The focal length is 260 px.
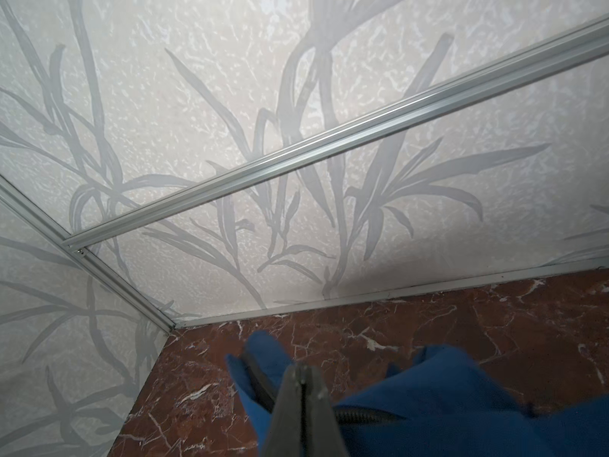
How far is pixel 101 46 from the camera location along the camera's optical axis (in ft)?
1.306

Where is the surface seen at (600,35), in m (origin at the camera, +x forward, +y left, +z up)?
(0.301, -0.335, 0.205)

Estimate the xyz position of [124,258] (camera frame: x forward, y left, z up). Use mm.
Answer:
(718, 513, -79)

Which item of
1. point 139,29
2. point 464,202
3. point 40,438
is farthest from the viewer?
point 40,438

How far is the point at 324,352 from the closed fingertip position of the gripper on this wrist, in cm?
53.4

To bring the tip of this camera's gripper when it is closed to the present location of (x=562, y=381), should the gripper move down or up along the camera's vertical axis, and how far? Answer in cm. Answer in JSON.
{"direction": "down", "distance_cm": 16.4}

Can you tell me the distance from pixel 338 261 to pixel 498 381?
0.345 meters

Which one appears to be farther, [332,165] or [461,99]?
[332,165]

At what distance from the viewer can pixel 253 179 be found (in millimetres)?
463

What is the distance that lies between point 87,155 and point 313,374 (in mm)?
661

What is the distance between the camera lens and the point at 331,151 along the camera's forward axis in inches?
16.32

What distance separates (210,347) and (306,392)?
76.1cm

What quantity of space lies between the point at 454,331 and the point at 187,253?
25.09 inches

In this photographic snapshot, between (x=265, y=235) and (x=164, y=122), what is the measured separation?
290mm

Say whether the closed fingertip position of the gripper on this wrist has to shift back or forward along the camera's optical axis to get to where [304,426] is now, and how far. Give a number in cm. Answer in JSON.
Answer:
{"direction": "back", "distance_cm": 2.6}

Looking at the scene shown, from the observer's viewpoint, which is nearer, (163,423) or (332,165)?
(332,165)

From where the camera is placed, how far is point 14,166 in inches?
22.20

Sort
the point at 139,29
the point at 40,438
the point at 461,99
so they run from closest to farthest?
the point at 461,99, the point at 139,29, the point at 40,438

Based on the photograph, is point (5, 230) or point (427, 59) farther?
point (5, 230)

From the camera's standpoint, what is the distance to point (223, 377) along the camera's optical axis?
0.640 m

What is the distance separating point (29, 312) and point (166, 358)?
1.143 ft

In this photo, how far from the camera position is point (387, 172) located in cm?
46.8

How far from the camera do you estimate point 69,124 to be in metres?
0.489

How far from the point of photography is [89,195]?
1.938 ft

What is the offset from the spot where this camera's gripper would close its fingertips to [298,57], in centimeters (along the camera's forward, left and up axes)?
(28.2, 0.6, 28.5)

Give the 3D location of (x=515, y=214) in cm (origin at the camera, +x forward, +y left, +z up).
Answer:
(48.0, -38.7, 2.4)

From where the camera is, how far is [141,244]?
2.211ft
